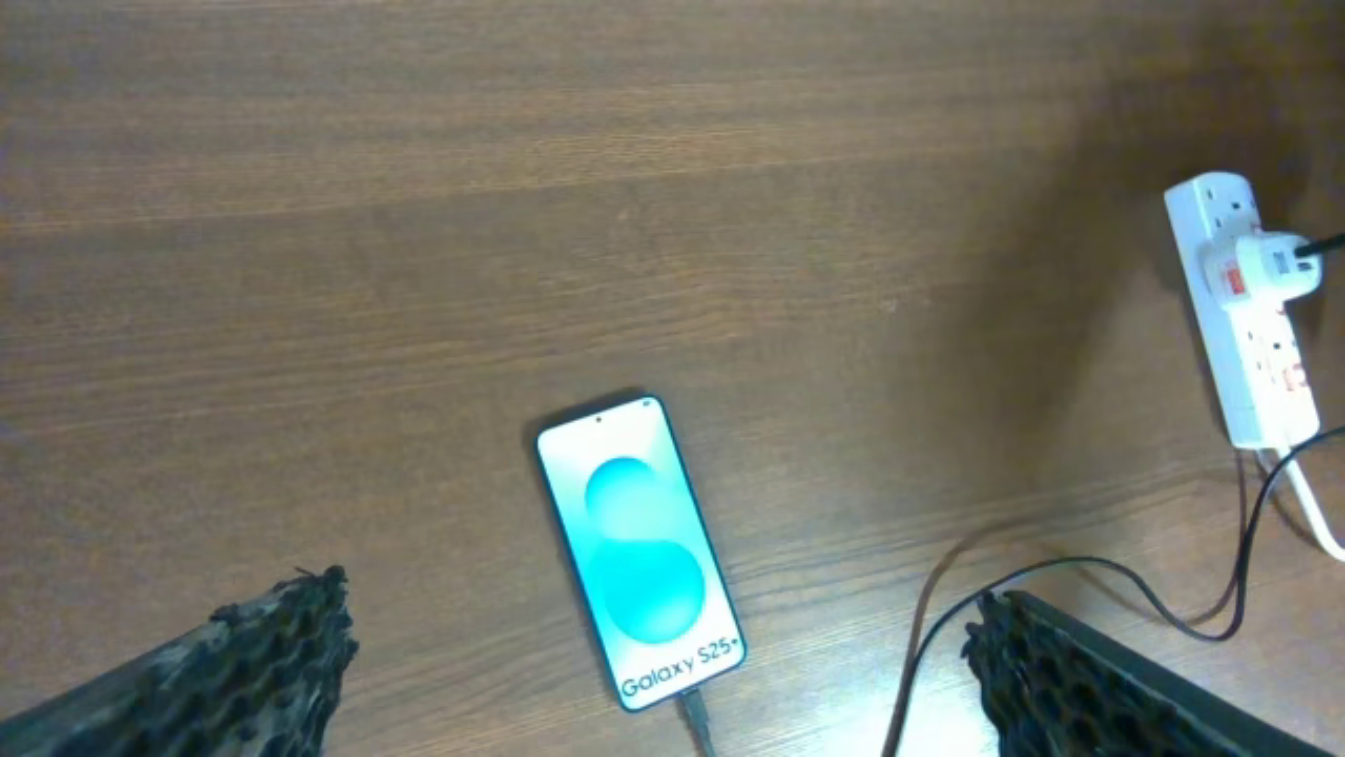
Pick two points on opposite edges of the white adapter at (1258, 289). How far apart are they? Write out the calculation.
True span ~ 20.7 cm
Edge pixels: (1226, 172), (1300, 442)
Span in pixels = sqrt((1300 - 1226)**2 + (442 - 172)**2) = 280 px
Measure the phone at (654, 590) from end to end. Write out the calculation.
True span ~ 15.7 cm
Edge pixels: (595, 412), (687, 687)
Span in pixels = sqrt((687 - 595)**2 + (687 - 412)**2) = 290 px
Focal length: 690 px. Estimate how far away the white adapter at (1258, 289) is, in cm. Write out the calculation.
Distance = focal length * true span / span in pixels = 690 * 20.7 / 280 = 51.0 cm
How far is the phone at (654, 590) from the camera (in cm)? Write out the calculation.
Distance = focal length * true span / span in pixels = 690 * 15.7 / 290 = 37.4 cm
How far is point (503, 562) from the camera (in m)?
0.361
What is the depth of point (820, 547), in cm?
40.8
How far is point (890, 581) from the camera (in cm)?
41.6
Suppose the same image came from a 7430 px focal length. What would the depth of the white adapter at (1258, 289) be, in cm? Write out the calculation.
Distance = focal length * true span / span in pixels = 7430 * 20.7 / 280 = 549.3 cm
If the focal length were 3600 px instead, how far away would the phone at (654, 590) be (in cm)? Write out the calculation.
Distance = focal length * true span / span in pixels = 3600 * 15.7 / 290 = 194.9 cm
